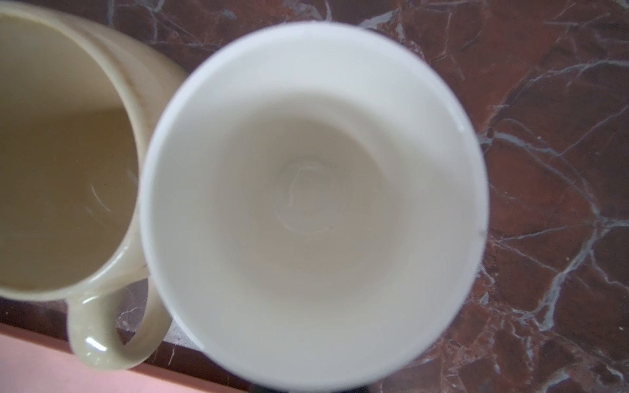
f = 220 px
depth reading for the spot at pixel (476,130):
15.0cm
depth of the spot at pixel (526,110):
14.8cm
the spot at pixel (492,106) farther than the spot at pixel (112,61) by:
8.2cm
